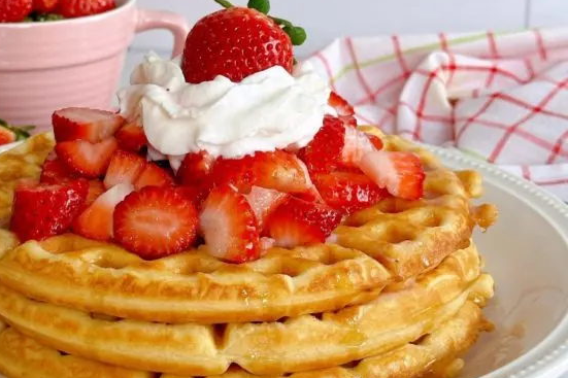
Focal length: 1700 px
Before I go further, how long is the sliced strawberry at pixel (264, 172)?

3.3 cm

